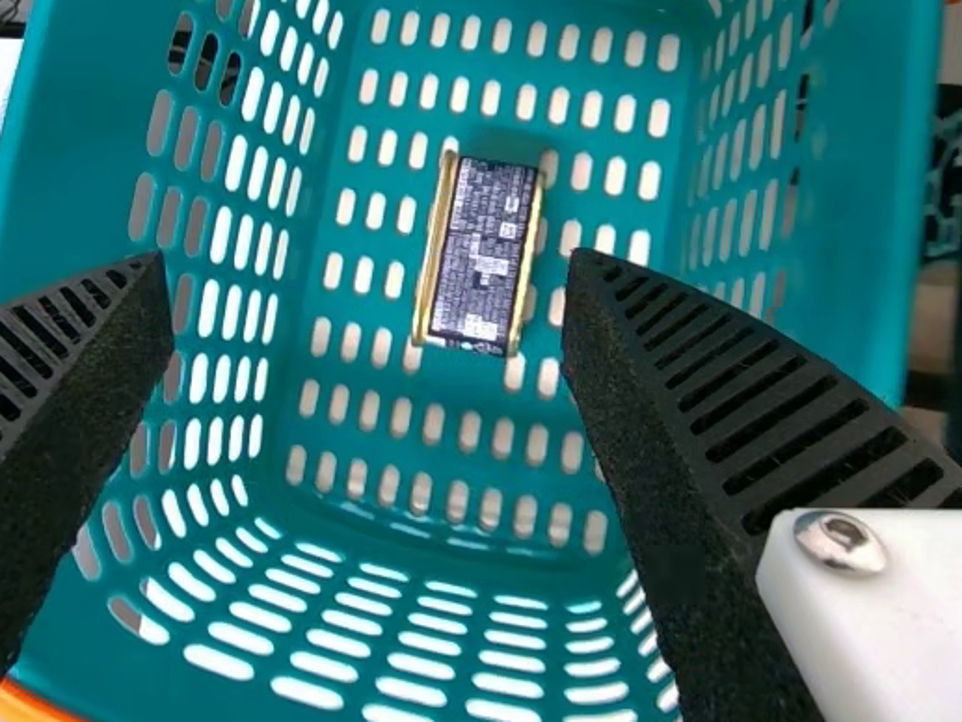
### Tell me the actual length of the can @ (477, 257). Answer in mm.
close to 91 mm

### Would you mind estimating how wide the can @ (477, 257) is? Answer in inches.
Probably around 2.0 in.

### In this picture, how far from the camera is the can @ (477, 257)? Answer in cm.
Maybe 34.5 cm.

